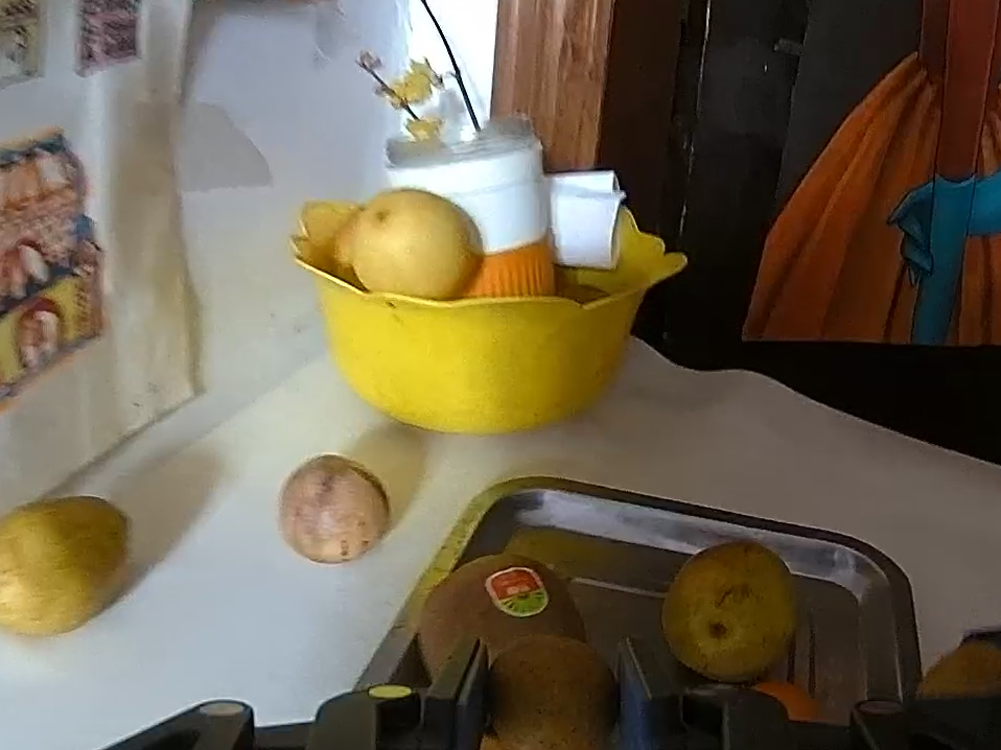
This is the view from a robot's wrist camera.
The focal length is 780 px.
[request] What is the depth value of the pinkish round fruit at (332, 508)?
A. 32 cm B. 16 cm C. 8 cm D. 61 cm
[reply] A. 32 cm
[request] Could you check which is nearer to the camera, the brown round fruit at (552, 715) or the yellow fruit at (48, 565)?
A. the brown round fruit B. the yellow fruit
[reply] A. the brown round fruit
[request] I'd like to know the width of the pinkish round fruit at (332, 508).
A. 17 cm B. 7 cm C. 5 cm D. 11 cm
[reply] C. 5 cm
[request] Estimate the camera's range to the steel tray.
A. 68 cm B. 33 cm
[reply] B. 33 cm
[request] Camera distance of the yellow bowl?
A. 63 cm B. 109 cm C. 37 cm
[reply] C. 37 cm
